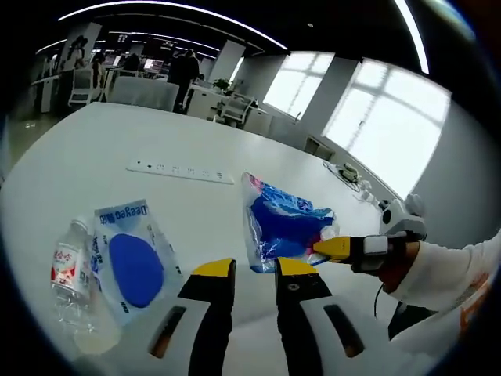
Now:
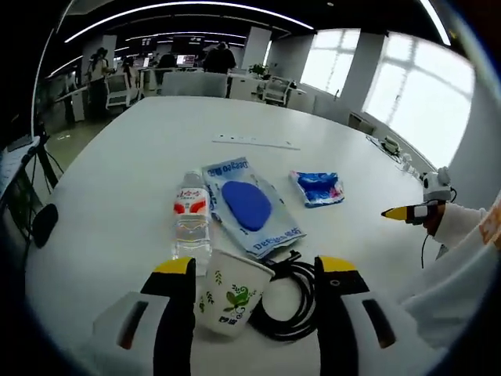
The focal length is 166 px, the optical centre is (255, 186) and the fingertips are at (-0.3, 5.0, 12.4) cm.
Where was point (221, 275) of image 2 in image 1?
out of view
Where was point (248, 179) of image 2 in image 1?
[143, 233]
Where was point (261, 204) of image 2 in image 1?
[152, 272]
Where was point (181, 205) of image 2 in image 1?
[53, 269]
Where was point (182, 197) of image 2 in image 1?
[55, 258]
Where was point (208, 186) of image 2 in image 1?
[95, 238]
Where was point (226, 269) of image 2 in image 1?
out of view
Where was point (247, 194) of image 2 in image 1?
[137, 255]
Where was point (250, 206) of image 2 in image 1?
[138, 272]
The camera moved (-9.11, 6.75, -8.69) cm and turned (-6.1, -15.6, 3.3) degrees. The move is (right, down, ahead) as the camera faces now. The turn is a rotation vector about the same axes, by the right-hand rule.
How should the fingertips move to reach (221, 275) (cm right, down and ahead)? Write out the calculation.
Match in image 1: out of view, so can't triangulate
Depth by eye ~ 13.2 cm
Right of the camera ~ -3.1 cm
Down from the camera ~ 8.0 cm
From the fingertips = (right, down, depth) - fingertips = (-3.1, 8.0, 13.2) - (-0.3, 5.0, 12.4) = (-2.8, 3.0, 0.8) cm
If I closed now, would that point be between the fingertips? no
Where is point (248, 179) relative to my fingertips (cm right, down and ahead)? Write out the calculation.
Match in image 1: (143, 233)
Lens distortion: too large to triangulate
Depth by eye ~ 33.6 cm
Right of the camera = (x - centre x) * depth / focal length = (248 - 255) * 33.6 / 166 = -1.4 cm
Down from the camera = (y - centre y) * depth / focal length = (179 - 186) * 33.6 / 166 = -1.4 cm
From the fingertips = (right, down, depth) - fingertips = (-1.4, -1.4, 33.6) - (-0.3, 5.0, 12.4) = (-1.1, -6.4, 21.2) cm
If I closed now, would that point be between the fingertips? no
